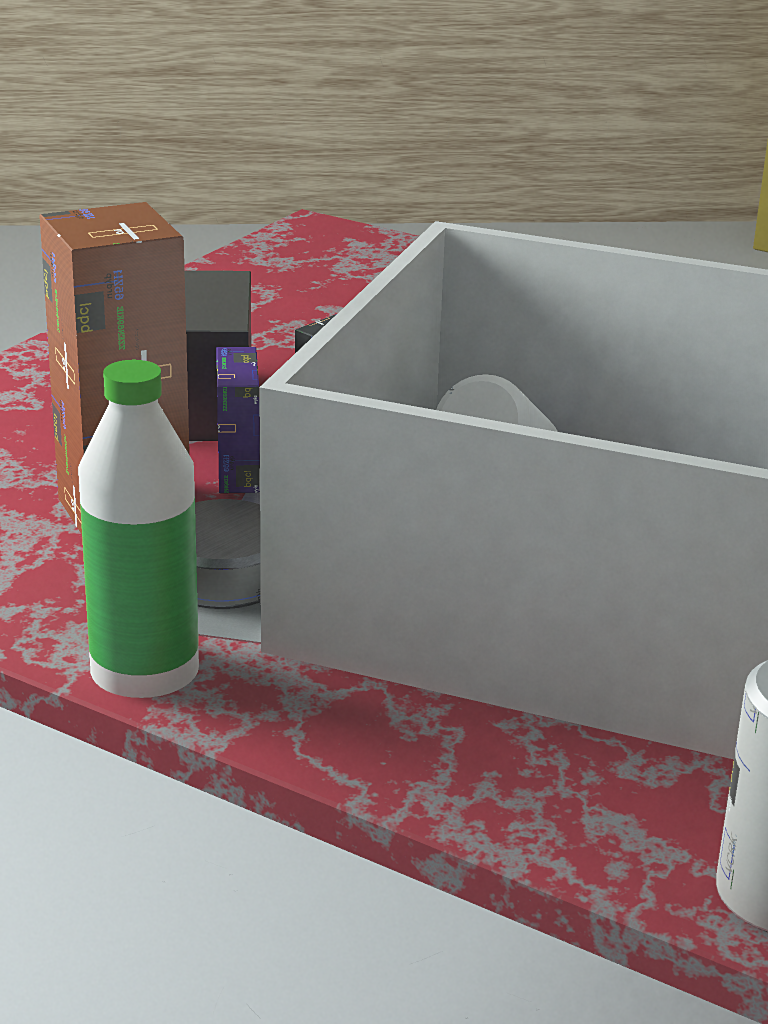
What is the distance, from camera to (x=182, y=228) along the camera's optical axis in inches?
148.13

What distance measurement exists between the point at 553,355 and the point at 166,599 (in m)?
0.37

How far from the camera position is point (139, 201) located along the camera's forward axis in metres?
3.75

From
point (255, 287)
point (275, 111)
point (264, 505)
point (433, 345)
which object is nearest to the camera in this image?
point (264, 505)

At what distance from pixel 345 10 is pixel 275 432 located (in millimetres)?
2824

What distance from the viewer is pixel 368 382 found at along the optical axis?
1092 millimetres

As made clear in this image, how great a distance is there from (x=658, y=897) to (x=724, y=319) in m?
0.44

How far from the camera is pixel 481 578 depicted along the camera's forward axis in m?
0.95

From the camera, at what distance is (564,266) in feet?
3.83

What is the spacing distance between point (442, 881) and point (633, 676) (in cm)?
15.7

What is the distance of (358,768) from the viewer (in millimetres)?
932

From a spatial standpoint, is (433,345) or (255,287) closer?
(433,345)

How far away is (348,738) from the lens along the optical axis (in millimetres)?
956

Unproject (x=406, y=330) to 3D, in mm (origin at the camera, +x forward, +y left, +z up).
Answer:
(1147, -15, 119)

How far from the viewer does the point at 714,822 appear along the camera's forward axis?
2.954ft

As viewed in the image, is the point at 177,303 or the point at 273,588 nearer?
the point at 273,588

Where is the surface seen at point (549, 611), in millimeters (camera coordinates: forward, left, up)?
(948, -89, -54)
